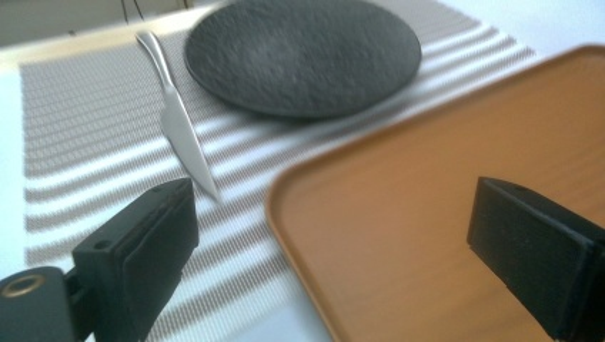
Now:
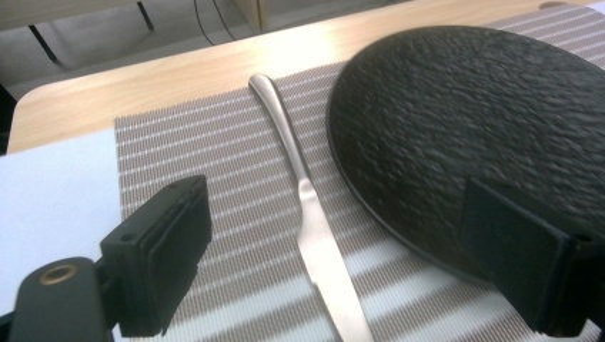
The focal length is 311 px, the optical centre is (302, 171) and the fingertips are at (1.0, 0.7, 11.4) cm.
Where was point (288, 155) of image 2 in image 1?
[161, 74]
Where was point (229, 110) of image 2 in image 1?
[118, 54]
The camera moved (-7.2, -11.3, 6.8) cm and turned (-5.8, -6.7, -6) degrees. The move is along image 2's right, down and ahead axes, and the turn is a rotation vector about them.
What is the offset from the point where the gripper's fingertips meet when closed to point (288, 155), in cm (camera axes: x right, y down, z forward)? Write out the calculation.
In image 1: (161, 74)
Lens distortion: small
Without the rotation = (161, 74) rotated by (5.8, 6.7, 6) degrees = (211, 31)
Parallax in y = 31 - 155 = -124 px
Pixels from centre = 31 - 171 = -140 px
Depth = (focal length * move down - pixels from centre * move ahead) / parallax = (311 * (-11.3) - (-140) * 6.8) / (-124) = (-3514.3 - (-952)) / (-124) = -2562.3 / (-124) = 20.7 cm
Right of the camera = (x - centre x) * depth / focal length = (288 - 302) * 20.7 / 311 = -0.9 cm
Down from the camera = (y - centre y) * depth / focal length = (155 - 171) * 20.7 / 311 = -1.1 cm
Offset = (right, down, depth) - fingertips = (-0.9, -1.1, 20.7) - (1.0, 0.7, 11.4) = (-1.9, -1.8, 9.3) cm
Between the fingers? no
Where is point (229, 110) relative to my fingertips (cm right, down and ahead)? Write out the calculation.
In image 1: (118, 54)
Lens distortion: small
Without the rotation = (118, 54) rotated by (5.8, 6.7, 6) degrees = (171, 8)
Parallax in y = 8 - 110 = -102 px
Pixels from centre = 8 - 171 = -163 px
Depth = (focal length * move down - pixels from centre * move ahead) / parallax = (311 * (-11.3) - (-163) * 6.8) / (-102) = (-3514.3 - (-1108.4)) / (-102) = -2405.9 / (-102) = 23.6 cm
Right of the camera = (x - centre x) * depth / focal length = (229 - 302) * 23.6 / 311 = -5.5 cm
Down from the camera = (y - centre y) * depth / focal length = (110 - 171) * 23.6 / 311 = -4.6 cm
Offset = (right, down, depth) - fingertips = (-5.5, -4.6, 23.6) - (1.0, 0.7, 11.4) = (-6.5, -5.3, 12.2) cm
Between the fingers? no
